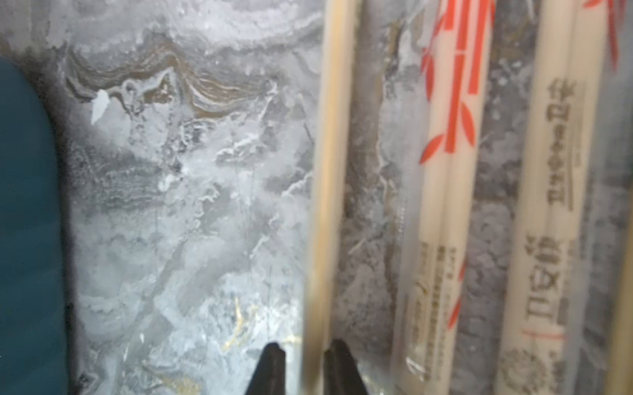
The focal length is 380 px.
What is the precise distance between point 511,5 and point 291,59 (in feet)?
0.18

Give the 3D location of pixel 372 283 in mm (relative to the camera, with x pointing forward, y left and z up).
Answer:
(105, -15, -21)

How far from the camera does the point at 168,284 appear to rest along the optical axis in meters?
0.13

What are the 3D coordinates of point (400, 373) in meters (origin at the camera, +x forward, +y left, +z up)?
(0.103, -0.021, -0.041)

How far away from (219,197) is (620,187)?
0.336ft

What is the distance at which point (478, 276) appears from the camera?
3.77 inches

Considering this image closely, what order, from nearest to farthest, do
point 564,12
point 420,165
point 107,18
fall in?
1. point 564,12
2. point 420,165
3. point 107,18

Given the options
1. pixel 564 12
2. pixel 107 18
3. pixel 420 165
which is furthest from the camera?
pixel 107 18

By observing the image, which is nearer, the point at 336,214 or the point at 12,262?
the point at 336,214

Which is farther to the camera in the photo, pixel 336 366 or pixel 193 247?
pixel 193 247

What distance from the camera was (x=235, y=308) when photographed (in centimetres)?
12.5

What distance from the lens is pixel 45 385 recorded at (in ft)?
0.48

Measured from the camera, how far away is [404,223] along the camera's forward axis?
9.9 centimetres

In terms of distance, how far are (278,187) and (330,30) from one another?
44mm

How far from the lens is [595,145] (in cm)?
8.1

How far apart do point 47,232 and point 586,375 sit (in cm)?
16.9

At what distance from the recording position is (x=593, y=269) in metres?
0.09

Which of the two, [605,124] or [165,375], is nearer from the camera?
[605,124]

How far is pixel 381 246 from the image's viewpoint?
10.2 centimetres

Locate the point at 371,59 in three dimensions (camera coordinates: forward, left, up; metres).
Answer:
(0.094, -0.014, 0.034)

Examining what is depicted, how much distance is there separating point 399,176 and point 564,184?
0.117 ft

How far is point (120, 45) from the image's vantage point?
0.410ft

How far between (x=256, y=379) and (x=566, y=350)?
0.07 meters
